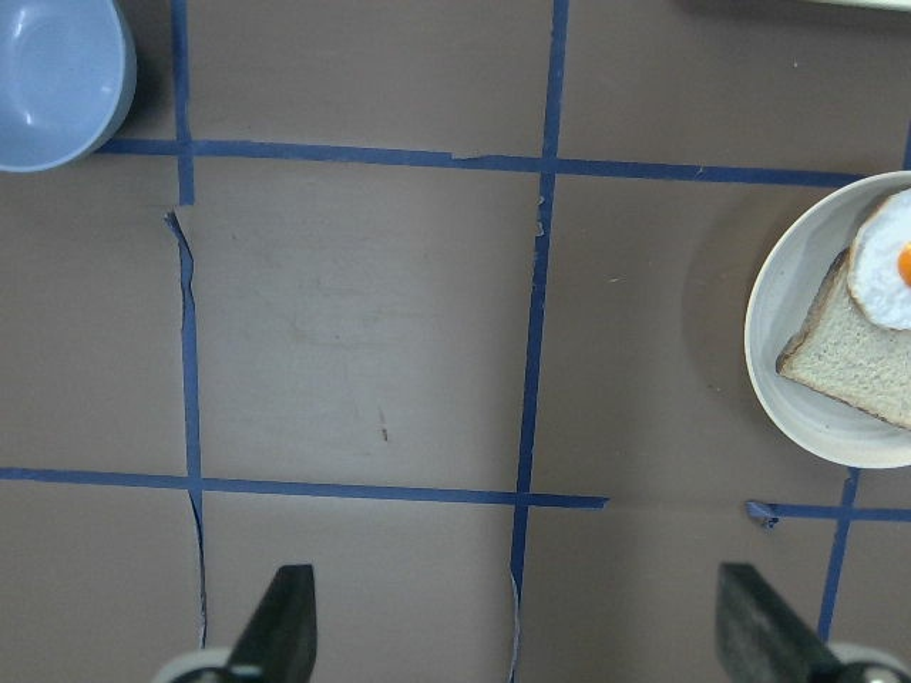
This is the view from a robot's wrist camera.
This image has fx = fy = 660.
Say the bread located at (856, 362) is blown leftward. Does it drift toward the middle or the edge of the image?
the middle
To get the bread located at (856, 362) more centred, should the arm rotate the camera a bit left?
no
